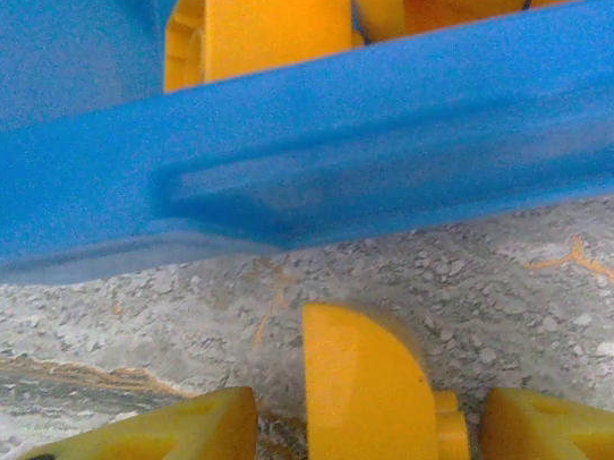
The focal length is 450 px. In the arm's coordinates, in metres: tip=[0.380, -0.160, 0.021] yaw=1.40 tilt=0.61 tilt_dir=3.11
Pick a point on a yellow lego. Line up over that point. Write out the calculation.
Yellow lego: pixel (360, 367)
Where the gripper would land: (372, 410)
Error right in the picture ≈ 0.002 m
Error up in the picture ≈ 0.013 m
Picture right, in the arm's axes = (cos(yaw), sin(yaw)) = (cos(1.40), sin(1.40)) = (0.170, 0.985)
Picture up, in the arm's axes = (-sin(yaw), cos(yaw)) = (-0.985, 0.170)
Move = error right × picture right + error up × picture up = 0.002 × (0.170, 0.985) + 0.013 × (-0.985, 0.170) = (-0.012, 0.004) m
Target = tip + move = (0.380, -0.160) + (-0.012, 0.004) = (0.368, -0.156) m
Length of the move = √((-0.012)² + 0.004²) = 0.013 m
Lined up before the move (within 0.02 m)? 0.013 < 0.02, so yes
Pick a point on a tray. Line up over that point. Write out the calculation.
Tray: pixel (451, 129)
Where the gripper would land: (372, 410)
Error right in the picture ≈ 0.014 m
Error up in the picture ≈ 0.039 m
Picture right, in the arm's axes = (cos(yaw), sin(yaw)) = (cos(1.40), sin(1.40)) = (0.170, 0.985)
Picture up, in the arm's axes = (-sin(yaw), cos(yaw)) = (-0.985, 0.170)
Move = error right × picture right + error up × picture up = 0.014 × (0.170, 0.985) + 0.039 × (-0.985, 0.170) = (-0.036, 0.020) m
Target = tip + move = (0.380, -0.160) + (-0.036, 0.020) = (0.344, -0.140) m
Length of the move = √((-0.036)² + 0.020²) = 0.041 m
Lined up before the move (within 0.02 m)? 0.041 ≥ 0.02, so no
